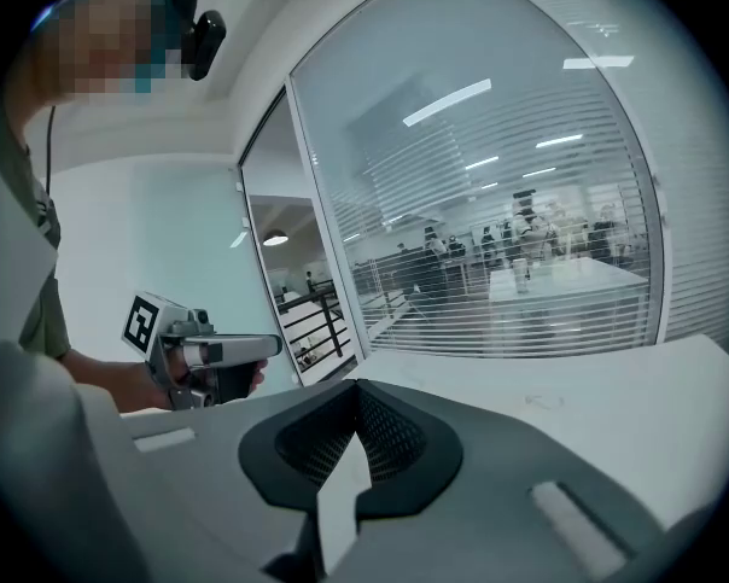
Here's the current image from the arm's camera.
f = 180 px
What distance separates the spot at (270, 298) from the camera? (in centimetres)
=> 140.8
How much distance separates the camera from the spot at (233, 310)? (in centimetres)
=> 121.2
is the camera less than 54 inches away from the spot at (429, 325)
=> yep
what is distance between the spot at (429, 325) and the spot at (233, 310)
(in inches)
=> 53.9
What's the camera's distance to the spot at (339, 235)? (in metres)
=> 0.735
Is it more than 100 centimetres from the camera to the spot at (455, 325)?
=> nope
